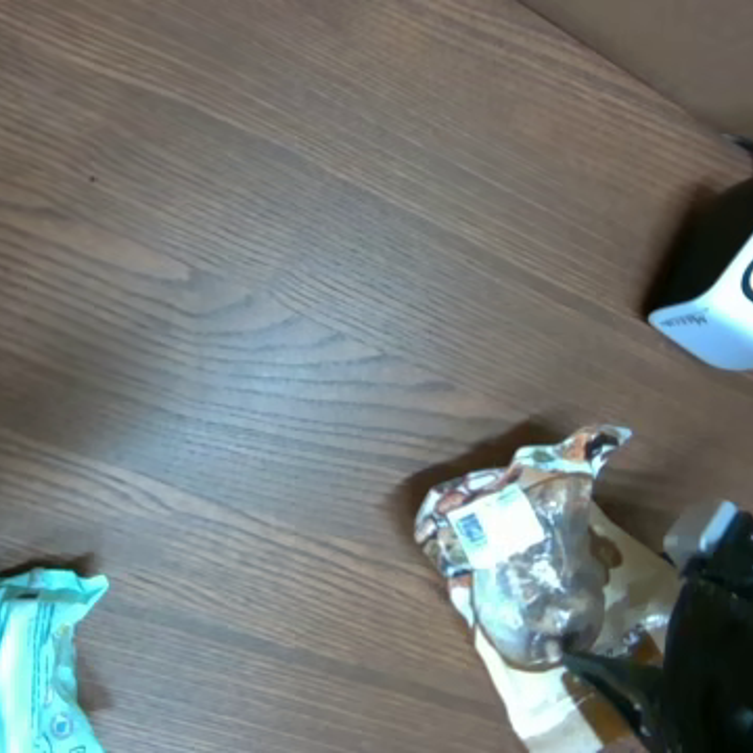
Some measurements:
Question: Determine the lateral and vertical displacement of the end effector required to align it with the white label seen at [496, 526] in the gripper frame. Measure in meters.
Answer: It's 0.123m right and 0.197m down in the gripper's frame.

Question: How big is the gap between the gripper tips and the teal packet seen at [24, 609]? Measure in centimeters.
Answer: I'd put it at 29.3cm.

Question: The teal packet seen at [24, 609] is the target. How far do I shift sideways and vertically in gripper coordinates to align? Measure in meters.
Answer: You'd move 0.138m left and 0.182m down.

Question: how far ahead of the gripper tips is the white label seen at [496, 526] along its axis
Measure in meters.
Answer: Around 0.270m to go.

